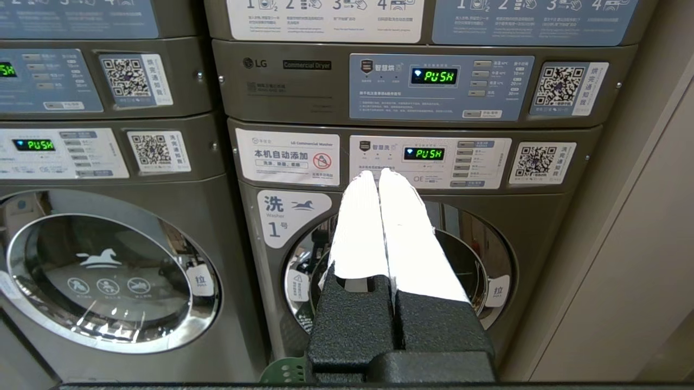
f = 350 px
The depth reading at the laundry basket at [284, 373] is 98.7 centimeters.
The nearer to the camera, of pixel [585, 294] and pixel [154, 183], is pixel [154, 183].
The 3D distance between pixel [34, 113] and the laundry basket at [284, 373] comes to 83.2 centimeters.
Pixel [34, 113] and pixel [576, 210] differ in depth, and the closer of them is pixel [34, 113].
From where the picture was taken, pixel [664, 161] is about 62.5 centimeters away.
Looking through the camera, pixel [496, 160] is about 63.0 centimeters away.
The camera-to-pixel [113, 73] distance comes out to 58.1 centimeters.
